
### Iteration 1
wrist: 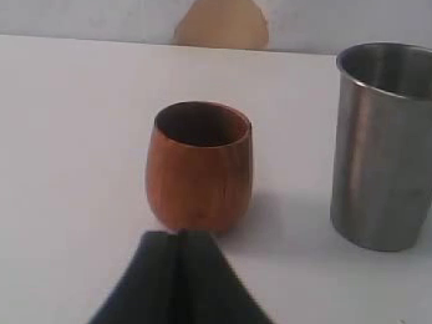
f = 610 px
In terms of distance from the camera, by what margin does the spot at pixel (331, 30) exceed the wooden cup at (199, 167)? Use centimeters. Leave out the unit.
32.6
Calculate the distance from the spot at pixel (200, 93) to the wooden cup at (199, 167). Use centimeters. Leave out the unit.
24.4
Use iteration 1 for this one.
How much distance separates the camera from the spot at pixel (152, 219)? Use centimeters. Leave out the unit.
43.1
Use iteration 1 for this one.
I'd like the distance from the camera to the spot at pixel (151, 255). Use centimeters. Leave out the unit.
10.4

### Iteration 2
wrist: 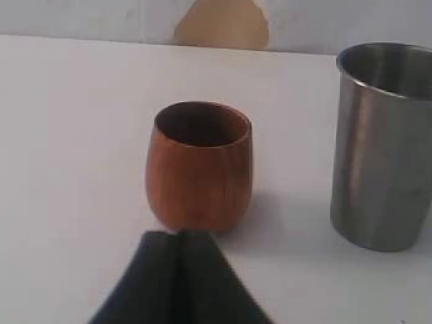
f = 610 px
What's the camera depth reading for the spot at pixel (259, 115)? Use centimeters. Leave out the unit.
58.1
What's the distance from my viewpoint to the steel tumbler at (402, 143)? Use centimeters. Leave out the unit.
36.4

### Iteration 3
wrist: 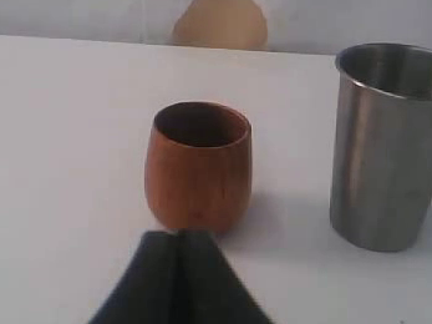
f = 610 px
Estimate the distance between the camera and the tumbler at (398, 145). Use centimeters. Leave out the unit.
36.4
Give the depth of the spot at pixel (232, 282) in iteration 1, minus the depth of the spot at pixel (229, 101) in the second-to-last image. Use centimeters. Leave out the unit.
-50.3
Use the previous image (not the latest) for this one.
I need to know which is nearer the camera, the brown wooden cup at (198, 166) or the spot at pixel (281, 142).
brown wooden cup at (198, 166)
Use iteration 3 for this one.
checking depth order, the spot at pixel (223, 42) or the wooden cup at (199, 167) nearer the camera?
wooden cup at (199, 167)
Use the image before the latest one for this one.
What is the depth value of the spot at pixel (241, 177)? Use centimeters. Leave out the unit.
39.7
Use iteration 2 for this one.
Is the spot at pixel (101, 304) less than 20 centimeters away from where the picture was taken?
no
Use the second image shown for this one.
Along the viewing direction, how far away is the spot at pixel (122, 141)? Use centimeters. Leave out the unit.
51.9
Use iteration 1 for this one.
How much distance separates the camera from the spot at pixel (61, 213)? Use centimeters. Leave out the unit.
42.8
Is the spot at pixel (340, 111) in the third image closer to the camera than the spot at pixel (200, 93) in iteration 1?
yes
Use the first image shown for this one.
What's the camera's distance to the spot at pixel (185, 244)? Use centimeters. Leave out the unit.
10.9
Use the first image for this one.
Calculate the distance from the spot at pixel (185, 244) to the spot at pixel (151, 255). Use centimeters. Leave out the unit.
0.8
